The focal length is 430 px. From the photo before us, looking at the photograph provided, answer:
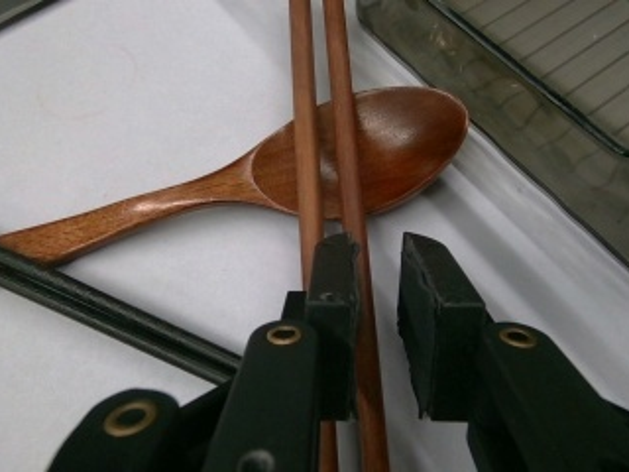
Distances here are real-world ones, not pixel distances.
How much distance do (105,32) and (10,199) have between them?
8.2 centimetres

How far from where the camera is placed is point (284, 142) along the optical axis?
135mm

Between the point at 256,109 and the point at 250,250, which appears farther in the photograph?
the point at 256,109

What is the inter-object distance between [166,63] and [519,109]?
0.13 meters

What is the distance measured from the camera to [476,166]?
0.14 meters

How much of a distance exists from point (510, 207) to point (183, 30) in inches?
5.71

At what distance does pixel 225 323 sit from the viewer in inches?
4.80

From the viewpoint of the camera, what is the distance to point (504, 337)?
66 millimetres

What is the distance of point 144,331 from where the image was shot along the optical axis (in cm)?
12.0

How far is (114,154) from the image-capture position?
6.02 inches

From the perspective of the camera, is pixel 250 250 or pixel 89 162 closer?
pixel 250 250

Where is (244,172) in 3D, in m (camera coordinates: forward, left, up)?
(0.131, 0.021, 0.019)

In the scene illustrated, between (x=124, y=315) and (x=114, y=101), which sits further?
(x=114, y=101)

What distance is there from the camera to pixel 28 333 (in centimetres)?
12.8

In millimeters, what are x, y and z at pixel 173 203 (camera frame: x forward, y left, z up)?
(130, 42, 10)

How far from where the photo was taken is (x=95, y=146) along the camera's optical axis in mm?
156

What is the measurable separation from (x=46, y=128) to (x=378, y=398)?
15.4 centimetres

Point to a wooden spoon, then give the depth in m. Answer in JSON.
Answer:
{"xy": [400, 138], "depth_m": 0.129}
